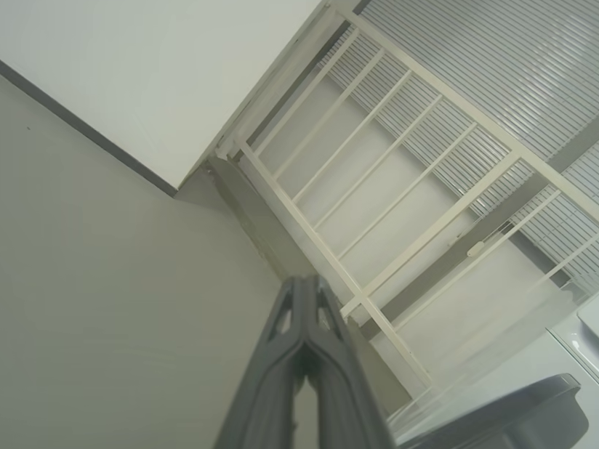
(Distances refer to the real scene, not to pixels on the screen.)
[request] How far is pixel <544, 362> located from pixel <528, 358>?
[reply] 1.7 cm
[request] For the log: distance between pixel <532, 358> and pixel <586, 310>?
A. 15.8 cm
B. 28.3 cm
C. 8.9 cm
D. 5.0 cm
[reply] C
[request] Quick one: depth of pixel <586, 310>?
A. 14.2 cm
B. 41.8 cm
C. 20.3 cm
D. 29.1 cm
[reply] B
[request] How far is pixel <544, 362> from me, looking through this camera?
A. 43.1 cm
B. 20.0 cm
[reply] A
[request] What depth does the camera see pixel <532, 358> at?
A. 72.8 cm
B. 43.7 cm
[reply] B
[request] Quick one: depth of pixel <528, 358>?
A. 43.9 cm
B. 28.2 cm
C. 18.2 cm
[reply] A
